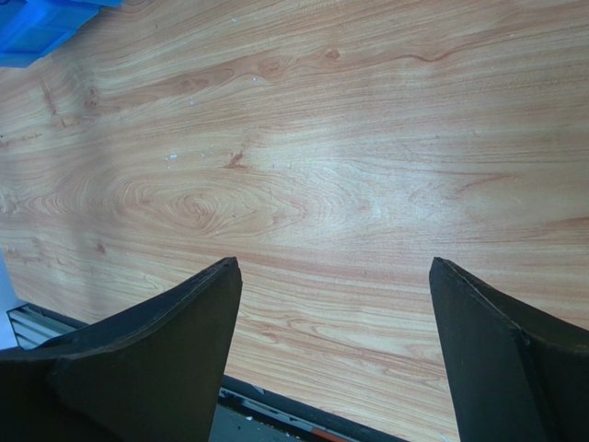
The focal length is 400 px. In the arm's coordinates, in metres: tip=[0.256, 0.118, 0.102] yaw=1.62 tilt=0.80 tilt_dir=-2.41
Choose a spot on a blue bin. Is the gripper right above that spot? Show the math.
Blue bin: at (6, 32)
Going straight down, the gripper lands at: (425, 209)
Gap right in the picture: about -0.343 m
Gap up in the picture: about 0.115 m
Picture right, in the arm's axes = (cos(yaw), sin(yaw)) = (cos(1.62), sin(1.62)) = (-0.049, 0.999)
Picture up, in the arm's axes = (-sin(yaw), cos(yaw)) = (-0.999, -0.049)
Move = gap right * picture right + gap up * picture up = -0.343 * (-0.049, 0.999) + 0.115 * (-0.999, -0.049) = (-0.098, -0.348) m
Target = tip + move = (0.256, 0.118) + (-0.098, -0.348) = (0.158, -0.230) m
Length of the move = sqrt((-0.098)^2 + (-0.348)^2) = 0.362 m
Lined up (within 0.02 m)? 0.362 >= 0.02, so no
